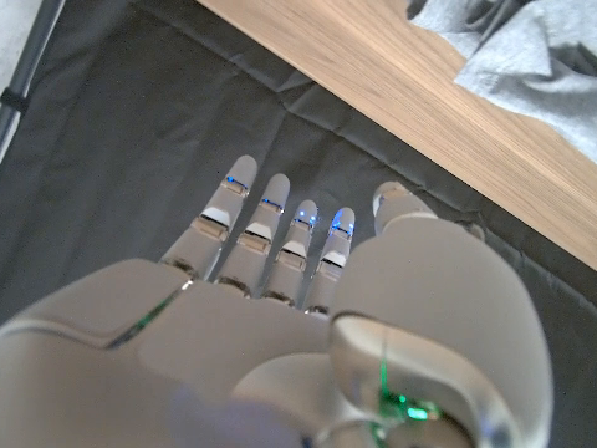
depth from camera for the surface at (526, 266)
Approximately 53.2 centimetres.

For this image, determine the depth of the surface at (490, 80).
Around 19.1 centimetres.

Can you tell if the surface at (582, 184) is more than 50 centimetres away from the camera?
No.

Given the surface at (210, 87) and the surface at (509, 26), return the one farther from the camera.
I think the surface at (210, 87).

what depth is the surface at (72, 133) at
It's about 44.8 centimetres away.

what depth is the surface at (302, 72) at
It's roughly 46.3 centimetres from the lens.

